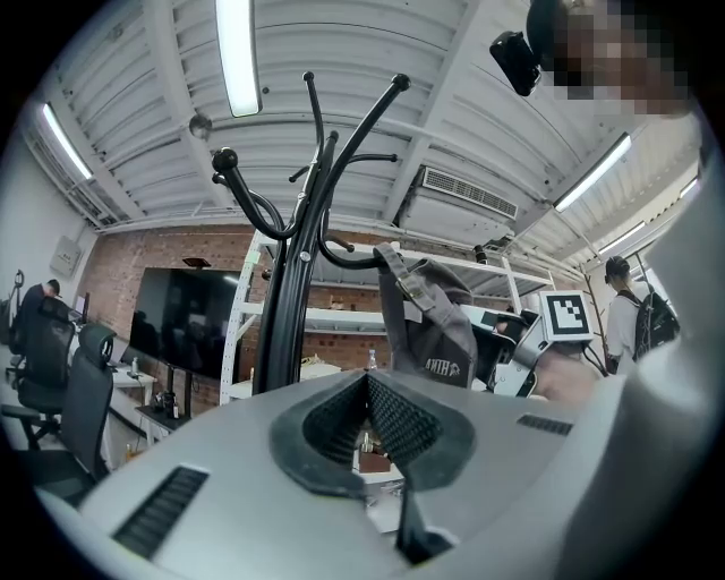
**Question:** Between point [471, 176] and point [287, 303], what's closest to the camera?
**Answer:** point [287, 303]

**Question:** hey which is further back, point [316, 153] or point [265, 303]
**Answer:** point [316, 153]

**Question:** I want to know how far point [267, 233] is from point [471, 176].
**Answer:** 2108 mm

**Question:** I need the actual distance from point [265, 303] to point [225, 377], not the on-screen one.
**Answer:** 831 mm

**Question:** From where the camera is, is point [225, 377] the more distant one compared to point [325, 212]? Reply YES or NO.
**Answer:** YES

